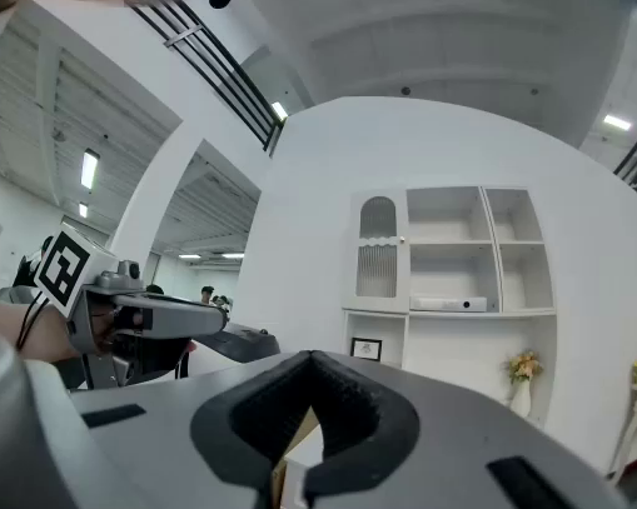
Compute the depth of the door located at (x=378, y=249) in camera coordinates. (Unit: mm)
874
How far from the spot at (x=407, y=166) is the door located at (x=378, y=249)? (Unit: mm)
832
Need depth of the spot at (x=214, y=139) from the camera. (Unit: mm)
1307
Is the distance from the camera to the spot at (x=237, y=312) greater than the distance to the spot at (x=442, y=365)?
yes
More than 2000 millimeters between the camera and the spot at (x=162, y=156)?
no
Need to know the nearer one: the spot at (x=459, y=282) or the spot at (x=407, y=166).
spot at (x=459, y=282)
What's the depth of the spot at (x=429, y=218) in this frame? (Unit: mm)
1061
